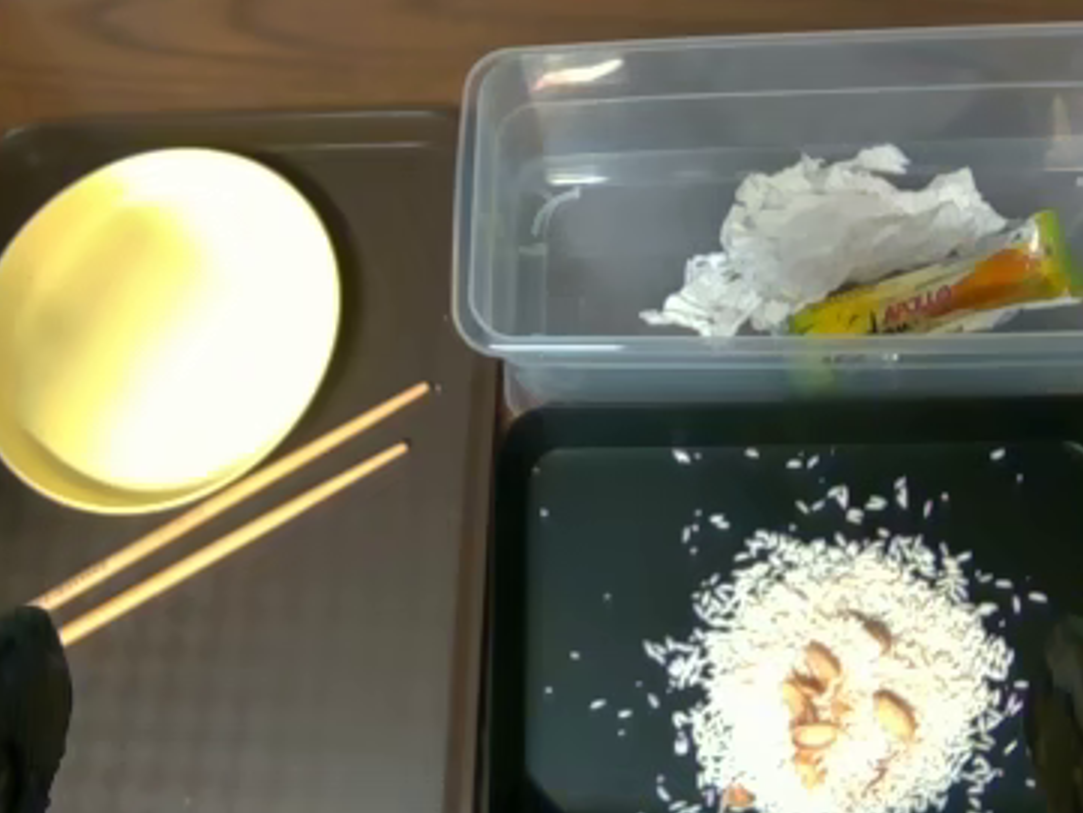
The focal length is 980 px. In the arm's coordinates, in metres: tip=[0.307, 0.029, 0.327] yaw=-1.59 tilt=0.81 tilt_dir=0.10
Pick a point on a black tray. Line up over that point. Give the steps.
Black tray: pixel (1066, 508)
Where the gripper would land: (635, 716)
Offset right in the picture ≈ 0.184 m
Offset up in the picture ≈ 0.083 m
Picture right, in the arm's axes = (cos(yaw), sin(yaw)) = (cos(-1.59), sin(-1.59)) = (-0.019, -1.000)
Picture up, in the arm's axes = (-sin(yaw), cos(yaw)) = (1.000, -0.019)
Move = offset right * picture right + offset up * picture up = 0.184 * (-0.019, -1.000) + 0.083 * (1.000, -0.019) = (0.080, -0.186) m
Goal = tip + move = (0.307, 0.029) + (0.080, -0.186) = (0.387, -0.157) m
Length of the move = sqrt(0.080^2 + (-0.186)^2) = 0.202 m
Lined up before moving (within 0.02 m)? 0.202 >= 0.02, so no
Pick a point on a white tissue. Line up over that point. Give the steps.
White tissue: pixel (826, 226)
Where the gripper would land: (635, 716)
Offset right in the picture ≈ 0.093 m
Offset up in the picture ≈ 0.207 m
Picture right, in the arm's axes = (cos(yaw), sin(yaw)) = (cos(-1.59), sin(-1.59)) = (-0.019, -1.000)
Picture up, in the arm's axes = (-sin(yaw), cos(yaw)) = (1.000, -0.019)
Move = offset right * picture right + offset up * picture up = 0.093 * (-0.019, -1.000) + 0.207 * (1.000, -0.019) = (0.205, -0.097) m
Goal = tip + move = (0.307, 0.029) + (0.205, -0.097) = (0.512, -0.068) m
Length of the move = sqrt(0.205^2 + (-0.097)^2) = 0.227 m
Lined up before moving (within 0.02 m)? 0.227 >= 0.02, so no
